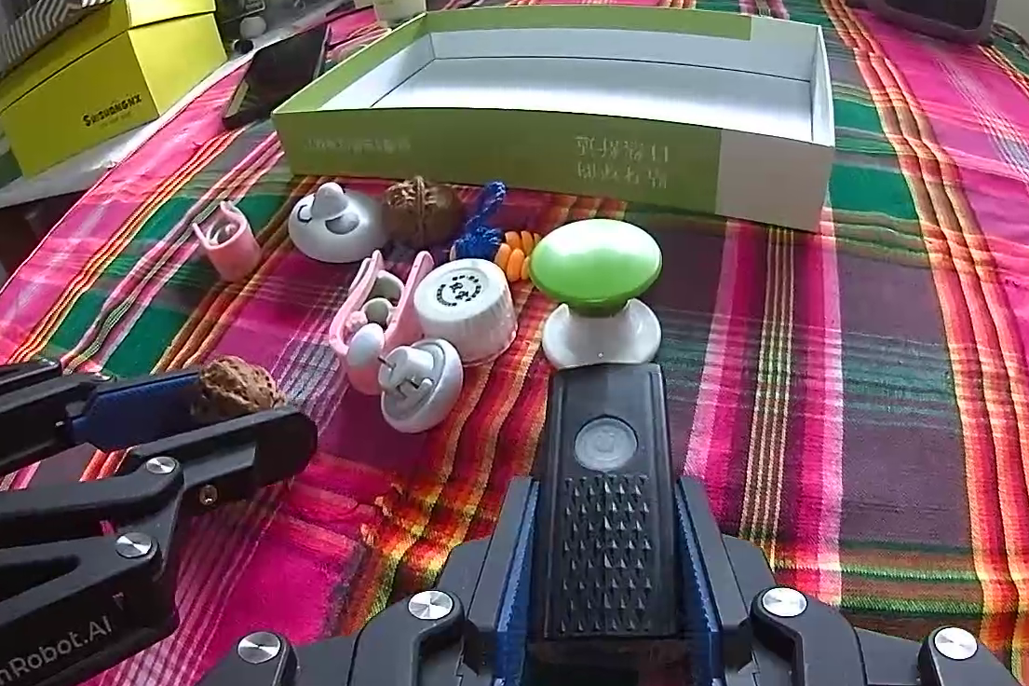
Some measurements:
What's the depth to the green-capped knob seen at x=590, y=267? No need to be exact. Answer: 0.14 metres.
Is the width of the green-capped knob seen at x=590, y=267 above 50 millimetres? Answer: No.
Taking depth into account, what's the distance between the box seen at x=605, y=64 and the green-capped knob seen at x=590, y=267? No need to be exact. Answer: 0.21 metres.
